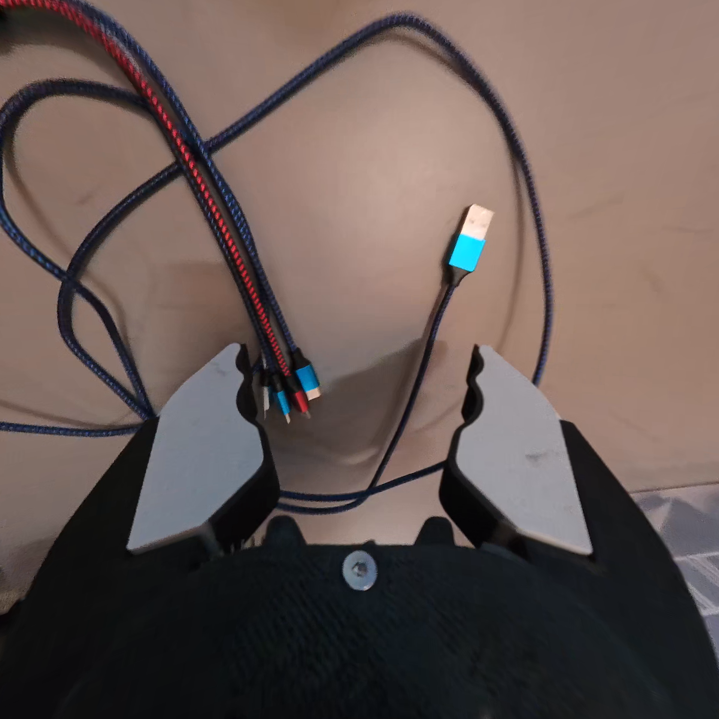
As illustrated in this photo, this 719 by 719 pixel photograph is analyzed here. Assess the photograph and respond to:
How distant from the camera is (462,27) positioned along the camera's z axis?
11.7 cm

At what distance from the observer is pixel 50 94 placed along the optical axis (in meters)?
0.110

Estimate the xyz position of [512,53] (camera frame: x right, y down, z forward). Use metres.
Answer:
(0.062, -0.124, 0.122)

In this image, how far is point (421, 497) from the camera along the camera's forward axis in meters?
0.202

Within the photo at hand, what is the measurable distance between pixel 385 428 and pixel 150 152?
0.554ft

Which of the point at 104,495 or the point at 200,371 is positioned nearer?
the point at 104,495

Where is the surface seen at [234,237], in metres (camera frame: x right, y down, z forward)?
(-0.055, -0.054, 0.133)

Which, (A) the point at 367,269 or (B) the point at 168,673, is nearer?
(B) the point at 168,673

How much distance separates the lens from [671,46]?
127 mm

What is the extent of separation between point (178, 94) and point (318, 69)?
5.4 centimetres

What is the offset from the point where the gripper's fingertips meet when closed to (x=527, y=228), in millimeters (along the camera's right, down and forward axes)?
(82, -56, 3)

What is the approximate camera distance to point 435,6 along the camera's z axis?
11.4 cm

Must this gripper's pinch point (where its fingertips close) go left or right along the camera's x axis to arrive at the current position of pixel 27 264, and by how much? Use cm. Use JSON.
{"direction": "left", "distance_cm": 14.1}

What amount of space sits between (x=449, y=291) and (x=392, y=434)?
3.50 inches

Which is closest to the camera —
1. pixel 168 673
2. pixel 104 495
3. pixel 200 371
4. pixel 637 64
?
pixel 168 673

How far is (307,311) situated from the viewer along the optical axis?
0.150m

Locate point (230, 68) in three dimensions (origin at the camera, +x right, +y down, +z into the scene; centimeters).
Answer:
(-4.9, -11.0, 11.4)

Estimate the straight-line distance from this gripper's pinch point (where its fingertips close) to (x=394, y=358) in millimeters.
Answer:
28

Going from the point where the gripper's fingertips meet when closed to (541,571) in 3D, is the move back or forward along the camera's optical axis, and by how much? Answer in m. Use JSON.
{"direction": "back", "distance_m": 0.091}

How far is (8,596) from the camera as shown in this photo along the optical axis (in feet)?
0.734

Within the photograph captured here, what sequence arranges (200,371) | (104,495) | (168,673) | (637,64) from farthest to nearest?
(637,64) > (200,371) > (104,495) > (168,673)

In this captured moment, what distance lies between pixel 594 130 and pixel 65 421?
29.0 centimetres

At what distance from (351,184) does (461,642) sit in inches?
5.84

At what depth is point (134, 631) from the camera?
0.044m

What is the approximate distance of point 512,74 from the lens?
0.124 metres

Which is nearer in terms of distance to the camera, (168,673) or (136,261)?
(168,673)

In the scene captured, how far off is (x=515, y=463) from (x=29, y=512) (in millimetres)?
252
